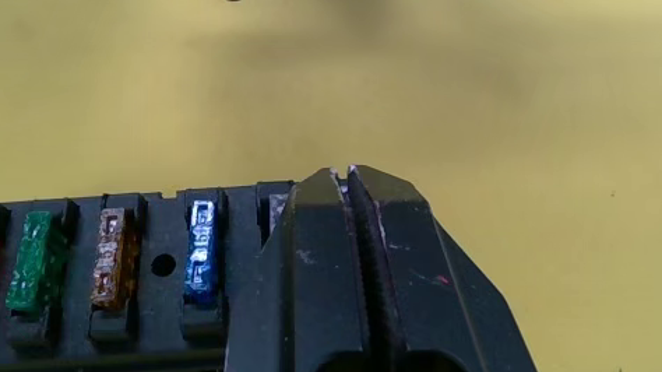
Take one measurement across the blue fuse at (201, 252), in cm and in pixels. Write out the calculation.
Real size ≈ 2.3 cm
Endpoints: (201, 200), (201, 305)
Size in the image = 305 − 200 = 105 px
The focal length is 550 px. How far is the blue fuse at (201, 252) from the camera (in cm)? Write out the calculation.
Depth = focal length × real size / size in the image = 550 × 2.3 / 105 = 12.0 cm
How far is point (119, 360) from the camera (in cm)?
11.2
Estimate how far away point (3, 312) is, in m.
0.12
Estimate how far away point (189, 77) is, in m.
0.18
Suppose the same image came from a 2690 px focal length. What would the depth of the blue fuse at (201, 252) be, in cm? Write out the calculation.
Depth = focal length × real size / size in the image = 2690 × 2.3 / 105 = 58.9 cm
